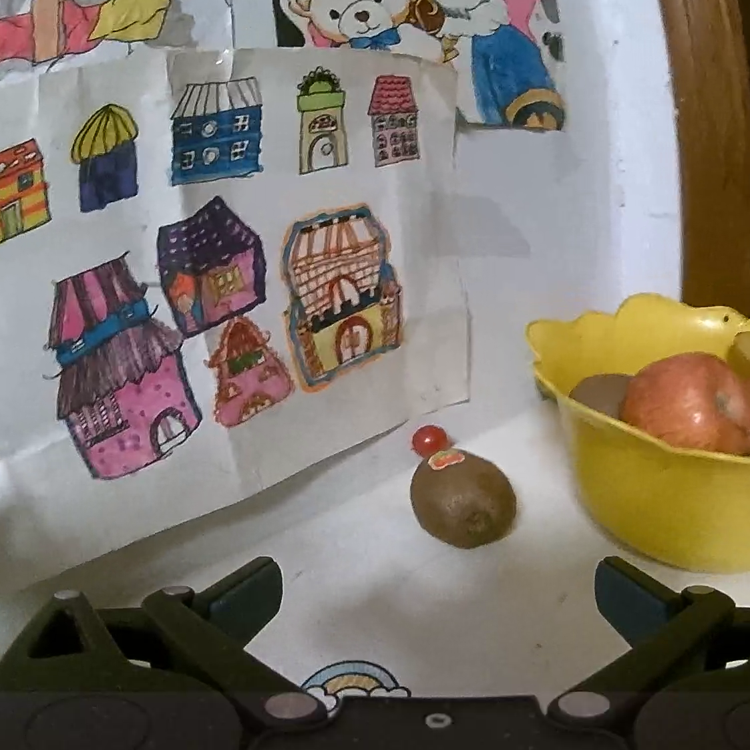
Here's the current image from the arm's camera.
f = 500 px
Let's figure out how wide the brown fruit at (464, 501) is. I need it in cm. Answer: 6.0
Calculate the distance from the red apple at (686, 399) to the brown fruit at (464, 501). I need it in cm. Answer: 12.1
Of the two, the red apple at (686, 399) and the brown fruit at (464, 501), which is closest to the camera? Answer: red apple
